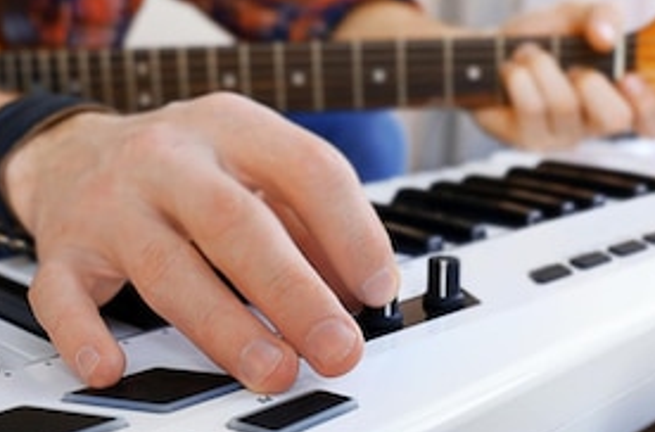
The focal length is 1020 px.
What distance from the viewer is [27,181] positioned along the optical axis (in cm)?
49

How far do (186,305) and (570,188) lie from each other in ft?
1.13

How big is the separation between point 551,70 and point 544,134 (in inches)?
2.3

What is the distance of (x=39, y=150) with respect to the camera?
487 mm

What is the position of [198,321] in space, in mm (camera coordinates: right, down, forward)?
(-43, 35, 339)

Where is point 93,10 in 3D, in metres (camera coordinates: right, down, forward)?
(-0.27, -0.23, 1.19)

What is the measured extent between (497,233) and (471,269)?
0.08 m

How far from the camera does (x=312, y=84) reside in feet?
3.11

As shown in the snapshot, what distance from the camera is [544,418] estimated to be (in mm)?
352

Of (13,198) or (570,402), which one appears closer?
(570,402)

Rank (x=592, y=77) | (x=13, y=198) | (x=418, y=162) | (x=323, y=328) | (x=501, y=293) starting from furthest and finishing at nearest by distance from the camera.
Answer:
(x=418, y=162) > (x=592, y=77) > (x=13, y=198) > (x=501, y=293) > (x=323, y=328)

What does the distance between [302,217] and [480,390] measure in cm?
9

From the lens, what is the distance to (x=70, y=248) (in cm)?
38

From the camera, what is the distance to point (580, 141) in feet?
3.10

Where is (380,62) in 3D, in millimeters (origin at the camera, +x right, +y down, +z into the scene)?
(48, -139, 958)

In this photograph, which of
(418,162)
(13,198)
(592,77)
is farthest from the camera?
(418,162)

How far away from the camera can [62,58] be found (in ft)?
3.12

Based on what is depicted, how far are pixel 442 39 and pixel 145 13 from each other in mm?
1181

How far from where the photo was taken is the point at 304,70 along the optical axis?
944 mm

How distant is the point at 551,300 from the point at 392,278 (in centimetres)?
9

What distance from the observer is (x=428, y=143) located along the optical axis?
79.5 inches

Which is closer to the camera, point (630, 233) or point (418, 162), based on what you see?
point (630, 233)
